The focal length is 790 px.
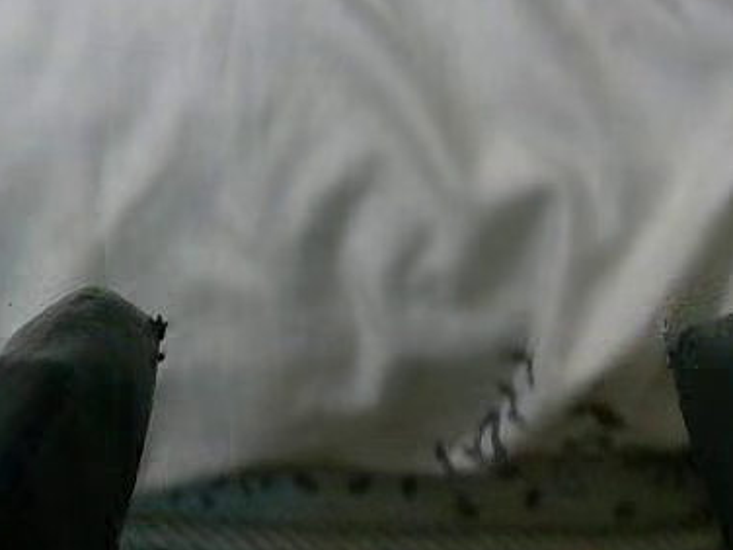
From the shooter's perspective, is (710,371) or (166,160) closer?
(710,371)

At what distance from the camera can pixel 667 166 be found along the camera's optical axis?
161mm

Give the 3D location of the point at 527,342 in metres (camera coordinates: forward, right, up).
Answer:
(0.175, 0.035, -0.015)

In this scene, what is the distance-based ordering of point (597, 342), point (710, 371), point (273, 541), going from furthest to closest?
point (273, 541)
point (597, 342)
point (710, 371)

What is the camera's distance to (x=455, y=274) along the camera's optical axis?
17.1cm

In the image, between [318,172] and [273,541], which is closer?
[318,172]

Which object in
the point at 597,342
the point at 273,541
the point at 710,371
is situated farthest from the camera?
the point at 273,541

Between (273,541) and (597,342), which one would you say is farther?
(273,541)

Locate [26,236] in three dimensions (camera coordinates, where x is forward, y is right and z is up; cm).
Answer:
(17.8, -7.6, 0.8)

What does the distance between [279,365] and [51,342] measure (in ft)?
0.34

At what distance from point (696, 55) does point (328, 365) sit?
0.336 ft

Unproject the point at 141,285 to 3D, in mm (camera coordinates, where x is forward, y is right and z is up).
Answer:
(176, -50, -2)

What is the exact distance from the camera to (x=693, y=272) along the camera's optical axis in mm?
160

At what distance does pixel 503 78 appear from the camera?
16.8 cm

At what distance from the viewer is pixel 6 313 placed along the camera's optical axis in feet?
0.60

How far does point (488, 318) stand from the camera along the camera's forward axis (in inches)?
6.85

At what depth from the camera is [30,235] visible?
0.18 metres

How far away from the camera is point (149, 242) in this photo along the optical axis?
174mm

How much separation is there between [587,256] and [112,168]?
103mm

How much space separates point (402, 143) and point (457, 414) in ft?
0.22

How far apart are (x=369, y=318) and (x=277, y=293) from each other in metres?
0.02

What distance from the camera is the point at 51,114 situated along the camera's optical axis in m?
0.18
